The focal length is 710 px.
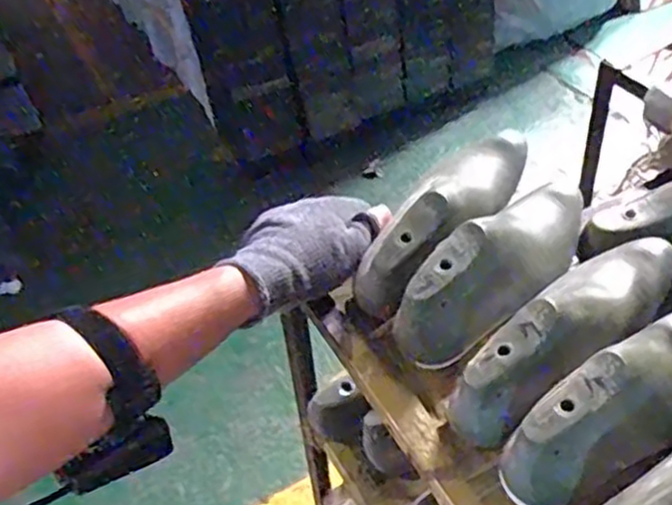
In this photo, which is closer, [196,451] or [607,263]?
[607,263]

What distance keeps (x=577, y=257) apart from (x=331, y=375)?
10.31 inches

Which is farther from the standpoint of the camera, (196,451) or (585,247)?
(196,451)

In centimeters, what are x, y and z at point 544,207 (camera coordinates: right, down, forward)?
(18.9, -4.0, 62.0)

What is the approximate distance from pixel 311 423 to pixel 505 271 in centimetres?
29.3

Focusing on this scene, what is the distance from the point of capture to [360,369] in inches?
21.20

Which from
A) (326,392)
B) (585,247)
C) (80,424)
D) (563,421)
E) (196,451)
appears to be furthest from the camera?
(196,451)

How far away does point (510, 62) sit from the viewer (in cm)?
278.6

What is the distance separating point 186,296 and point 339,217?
0.148 metres

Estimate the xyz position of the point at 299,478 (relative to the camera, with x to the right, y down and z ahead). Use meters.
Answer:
(-0.077, 0.511, 1.602)

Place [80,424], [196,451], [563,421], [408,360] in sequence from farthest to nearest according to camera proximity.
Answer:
[196,451] > [408,360] > [80,424] > [563,421]

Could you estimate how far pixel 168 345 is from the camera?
1.668 feet

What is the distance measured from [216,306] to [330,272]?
0.100 m

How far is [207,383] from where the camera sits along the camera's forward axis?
176.2 centimetres

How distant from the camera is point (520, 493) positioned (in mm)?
428

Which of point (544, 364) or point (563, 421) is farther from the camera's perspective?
point (544, 364)

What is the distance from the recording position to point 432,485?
0.466m

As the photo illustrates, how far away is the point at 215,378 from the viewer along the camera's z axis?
176.7cm

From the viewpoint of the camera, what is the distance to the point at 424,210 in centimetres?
54.9

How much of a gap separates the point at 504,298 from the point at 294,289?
0.164 meters

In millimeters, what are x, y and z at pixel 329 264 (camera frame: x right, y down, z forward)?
(-3, 10, 572)

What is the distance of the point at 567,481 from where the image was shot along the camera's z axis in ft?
1.405

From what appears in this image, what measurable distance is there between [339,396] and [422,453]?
229 mm
